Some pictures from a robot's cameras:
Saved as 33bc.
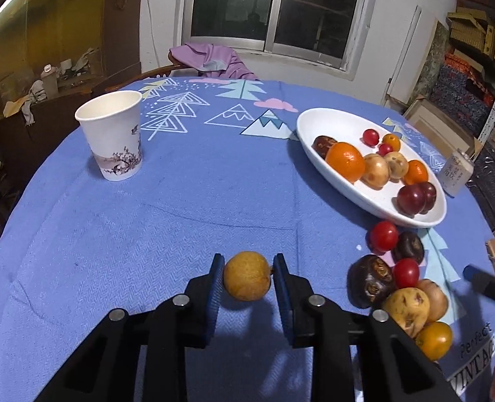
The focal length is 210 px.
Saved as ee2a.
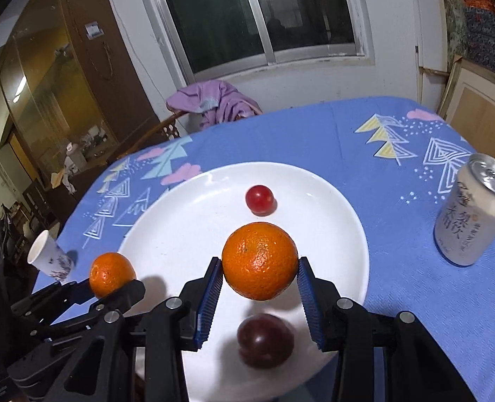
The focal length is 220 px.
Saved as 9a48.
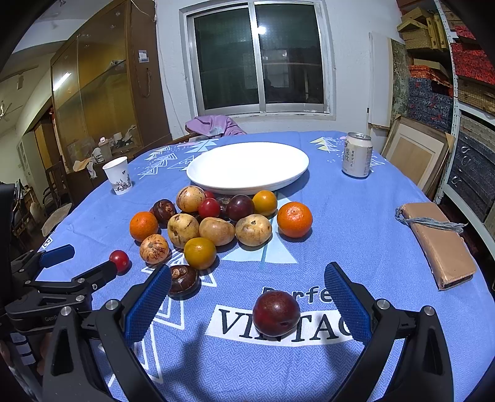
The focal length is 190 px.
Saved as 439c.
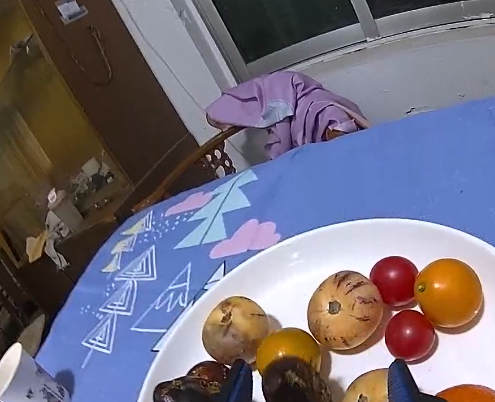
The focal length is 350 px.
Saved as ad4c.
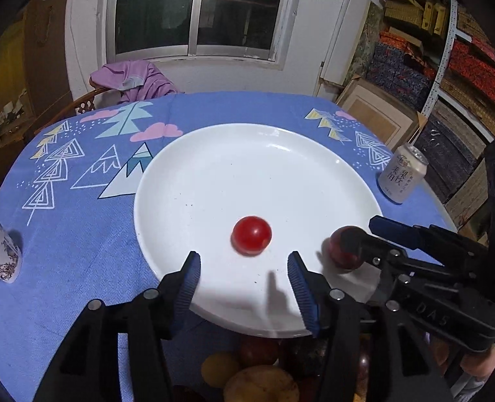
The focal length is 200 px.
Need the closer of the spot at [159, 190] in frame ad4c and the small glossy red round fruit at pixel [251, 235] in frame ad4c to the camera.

Looks like the small glossy red round fruit at pixel [251, 235] in frame ad4c.

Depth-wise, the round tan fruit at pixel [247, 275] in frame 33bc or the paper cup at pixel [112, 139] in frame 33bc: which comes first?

the round tan fruit

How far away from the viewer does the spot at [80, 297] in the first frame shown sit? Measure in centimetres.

That's 11.3 cm.

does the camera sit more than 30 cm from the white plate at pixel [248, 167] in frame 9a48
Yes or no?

Yes

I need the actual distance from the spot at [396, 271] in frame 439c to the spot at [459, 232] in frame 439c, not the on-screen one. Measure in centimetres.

Best guess: 4.7 cm.

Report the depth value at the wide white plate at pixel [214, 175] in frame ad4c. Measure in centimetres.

The camera is 22.7 cm from the wide white plate at pixel [214, 175] in frame ad4c.

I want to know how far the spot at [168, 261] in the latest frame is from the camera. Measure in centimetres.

I'd estimate 13.0 cm.

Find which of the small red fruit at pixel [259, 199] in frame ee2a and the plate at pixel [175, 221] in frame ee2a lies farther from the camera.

The plate is further away.

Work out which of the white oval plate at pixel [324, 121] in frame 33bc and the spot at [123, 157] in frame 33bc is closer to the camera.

The spot at [123, 157] in frame 33bc, it seems.

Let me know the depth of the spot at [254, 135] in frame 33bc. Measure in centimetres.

Depth: 29.7 cm.

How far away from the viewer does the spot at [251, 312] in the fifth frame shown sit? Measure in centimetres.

About 12.5 cm.

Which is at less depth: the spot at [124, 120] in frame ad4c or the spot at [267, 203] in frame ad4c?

The spot at [267, 203] in frame ad4c is the nearer one.

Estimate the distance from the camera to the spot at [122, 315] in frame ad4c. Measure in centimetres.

Its depth is about 5.8 cm.

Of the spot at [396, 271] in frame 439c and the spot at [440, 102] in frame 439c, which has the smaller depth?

I'd say the spot at [396, 271] in frame 439c.

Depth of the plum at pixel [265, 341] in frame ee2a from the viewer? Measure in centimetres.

The plum at pixel [265, 341] in frame ee2a sits about 11.0 cm away.

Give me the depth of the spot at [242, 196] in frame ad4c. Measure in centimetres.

The depth is 21.4 cm.

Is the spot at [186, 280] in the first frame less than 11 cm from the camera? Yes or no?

No

